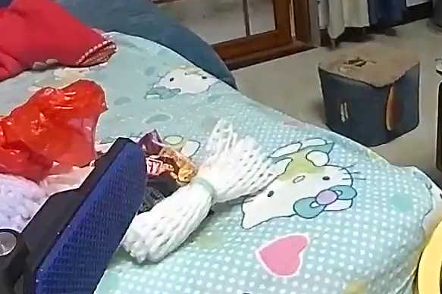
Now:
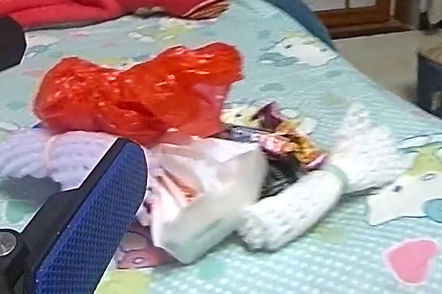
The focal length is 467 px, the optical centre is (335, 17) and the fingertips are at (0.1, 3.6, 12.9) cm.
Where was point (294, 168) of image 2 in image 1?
[170, 186]
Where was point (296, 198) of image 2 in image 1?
[168, 211]
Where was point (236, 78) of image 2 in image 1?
[101, 109]
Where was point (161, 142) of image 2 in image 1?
[47, 174]
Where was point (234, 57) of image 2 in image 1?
[96, 90]
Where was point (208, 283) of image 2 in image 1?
out of view
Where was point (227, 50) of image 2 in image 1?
[88, 85]
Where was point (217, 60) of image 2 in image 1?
[80, 96]
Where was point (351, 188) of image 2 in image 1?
[221, 197]
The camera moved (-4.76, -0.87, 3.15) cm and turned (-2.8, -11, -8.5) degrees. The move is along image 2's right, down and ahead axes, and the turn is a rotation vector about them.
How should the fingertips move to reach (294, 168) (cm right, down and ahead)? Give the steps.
In image 1: (170, 186)
Lens distortion: too large to triangulate
Depth ≈ 30.7 cm
Right of the camera ≈ -2.8 cm
Down from the camera ≈ 10.4 cm
From the fingertips = (right, down, depth) − fingertips = (-2.8, 10.4, 30.7) − (0.1, 3.6, 12.9) = (-2.9, 6.8, 17.8) cm
Between the fingers? no
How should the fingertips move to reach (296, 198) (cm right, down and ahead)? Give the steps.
In image 1: (168, 211)
Lens distortion: too large to triangulate
Depth ≈ 26.1 cm
Right of the camera ≈ -2.3 cm
Down from the camera ≈ 10.8 cm
From the fingertips = (right, down, depth) − fingertips = (-2.3, 10.8, 26.1) − (0.1, 3.6, 12.9) = (-2.4, 7.2, 13.2) cm
Between the fingers? no
